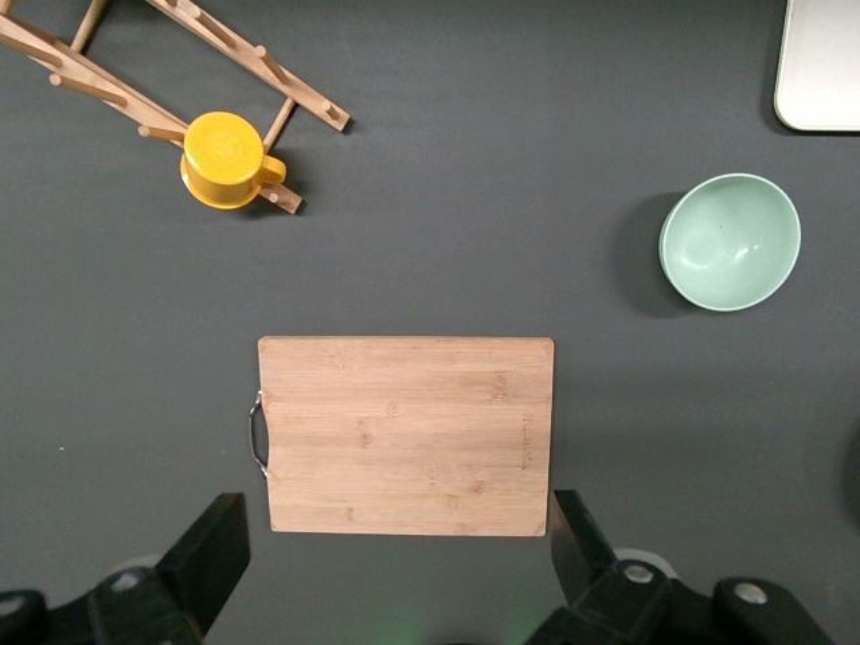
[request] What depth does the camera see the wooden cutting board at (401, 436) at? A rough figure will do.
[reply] Estimated at 60 centimeters.
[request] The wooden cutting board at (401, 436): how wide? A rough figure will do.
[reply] Best guess: 32 centimeters.
